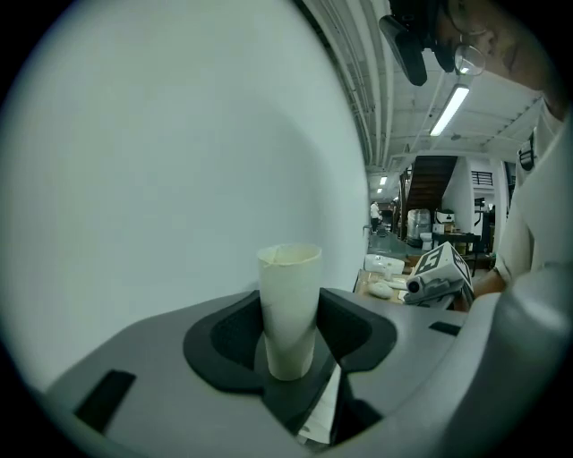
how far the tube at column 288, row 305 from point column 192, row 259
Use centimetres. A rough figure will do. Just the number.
7
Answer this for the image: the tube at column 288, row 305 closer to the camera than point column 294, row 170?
yes
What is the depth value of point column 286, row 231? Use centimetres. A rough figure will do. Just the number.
19
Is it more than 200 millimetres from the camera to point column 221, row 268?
no
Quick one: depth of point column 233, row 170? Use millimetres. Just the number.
110
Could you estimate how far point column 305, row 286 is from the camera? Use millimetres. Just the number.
71
